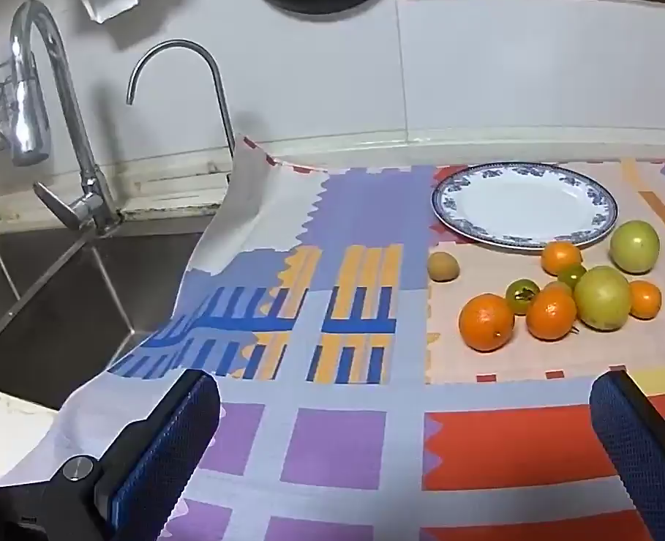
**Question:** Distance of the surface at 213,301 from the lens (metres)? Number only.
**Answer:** 0.44

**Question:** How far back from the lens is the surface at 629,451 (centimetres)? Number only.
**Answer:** 8

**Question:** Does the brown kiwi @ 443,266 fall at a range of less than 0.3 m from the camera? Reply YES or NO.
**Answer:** NO.

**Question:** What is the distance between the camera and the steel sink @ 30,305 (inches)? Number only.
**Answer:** 21

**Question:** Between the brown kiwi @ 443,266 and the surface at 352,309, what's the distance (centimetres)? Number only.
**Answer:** 9

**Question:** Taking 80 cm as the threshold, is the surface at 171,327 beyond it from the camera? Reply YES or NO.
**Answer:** NO.

